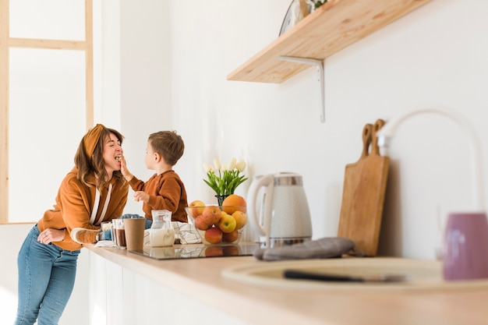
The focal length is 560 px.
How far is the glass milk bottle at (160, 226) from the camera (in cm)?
183.3
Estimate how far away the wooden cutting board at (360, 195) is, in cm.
130.7
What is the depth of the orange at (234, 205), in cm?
188.8
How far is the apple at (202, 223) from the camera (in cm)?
180.7
